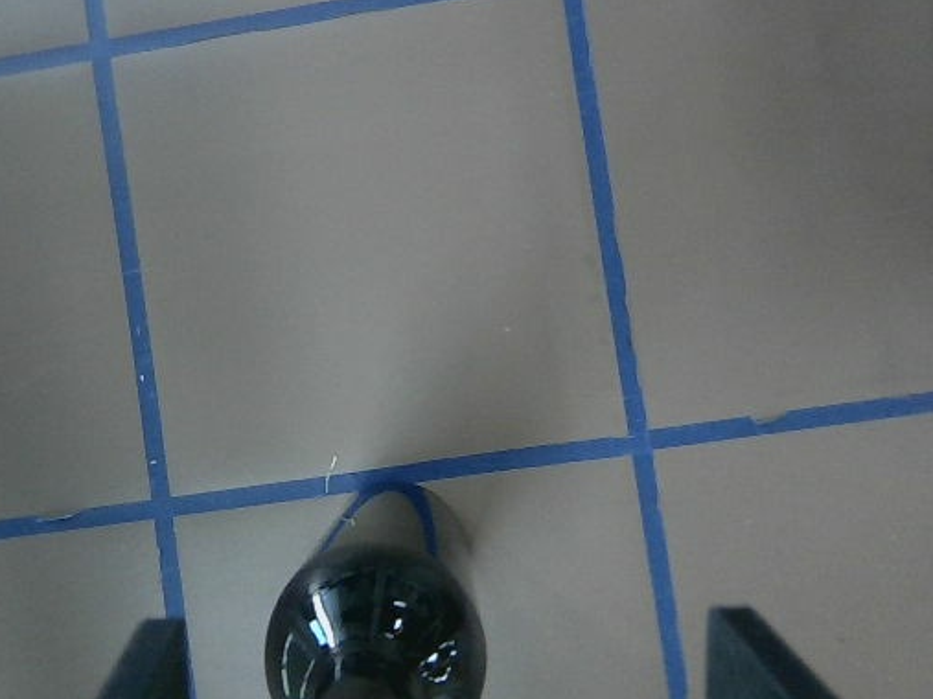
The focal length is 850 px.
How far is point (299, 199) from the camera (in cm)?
43.4
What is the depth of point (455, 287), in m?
0.43
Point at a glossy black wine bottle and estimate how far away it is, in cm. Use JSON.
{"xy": [376, 637], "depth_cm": 25.6}
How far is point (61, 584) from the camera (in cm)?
43.5
